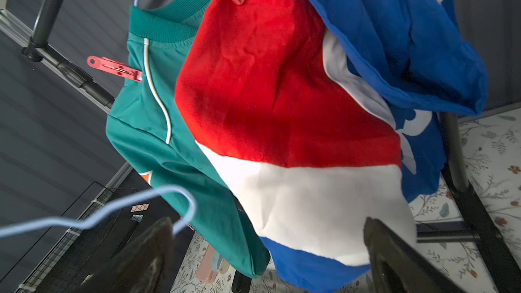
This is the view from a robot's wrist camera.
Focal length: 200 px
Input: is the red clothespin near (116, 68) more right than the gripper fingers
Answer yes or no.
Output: no
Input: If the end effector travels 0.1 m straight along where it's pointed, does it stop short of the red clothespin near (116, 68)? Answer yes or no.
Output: yes
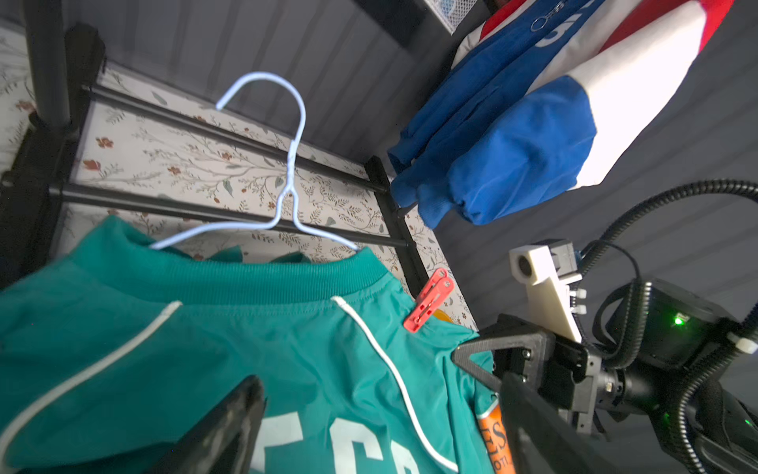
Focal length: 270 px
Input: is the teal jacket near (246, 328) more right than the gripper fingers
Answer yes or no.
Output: no
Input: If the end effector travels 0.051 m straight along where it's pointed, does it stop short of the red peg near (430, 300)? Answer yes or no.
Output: yes
